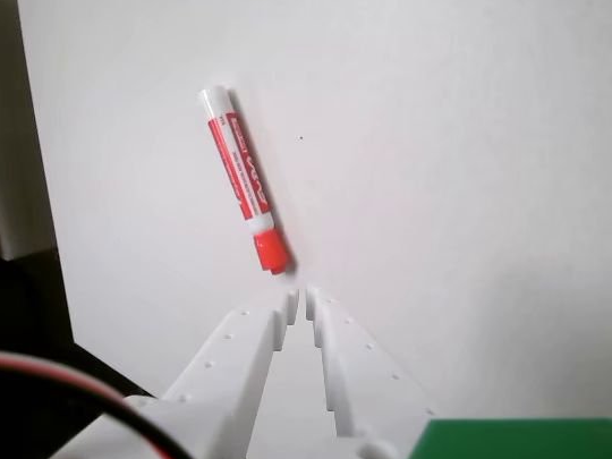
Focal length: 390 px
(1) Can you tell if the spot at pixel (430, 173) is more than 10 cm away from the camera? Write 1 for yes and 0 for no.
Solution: 1
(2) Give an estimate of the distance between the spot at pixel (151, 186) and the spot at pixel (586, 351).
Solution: around 30.5 cm
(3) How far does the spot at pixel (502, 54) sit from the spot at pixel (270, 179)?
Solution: around 13.9 cm
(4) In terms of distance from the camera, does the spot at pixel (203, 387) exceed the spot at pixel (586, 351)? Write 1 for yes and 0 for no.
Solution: 0
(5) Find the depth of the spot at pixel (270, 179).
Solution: around 25.3 cm
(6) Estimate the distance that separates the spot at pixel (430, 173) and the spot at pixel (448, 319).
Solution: around 7.7 cm
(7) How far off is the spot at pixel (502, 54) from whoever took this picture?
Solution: around 16.6 cm
